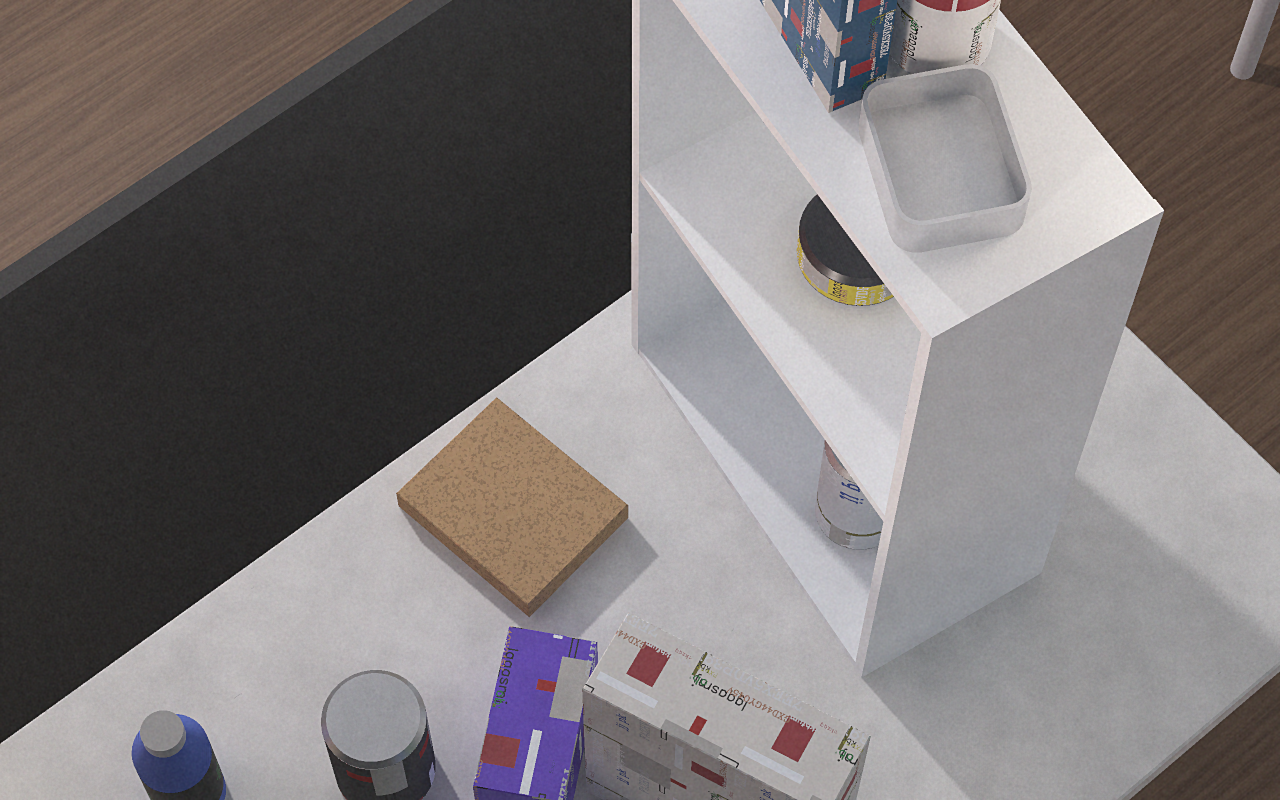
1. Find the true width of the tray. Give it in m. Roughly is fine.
0.1 meters
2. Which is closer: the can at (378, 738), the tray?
the tray
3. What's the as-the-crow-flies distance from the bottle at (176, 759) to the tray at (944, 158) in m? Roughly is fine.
0.7 meters
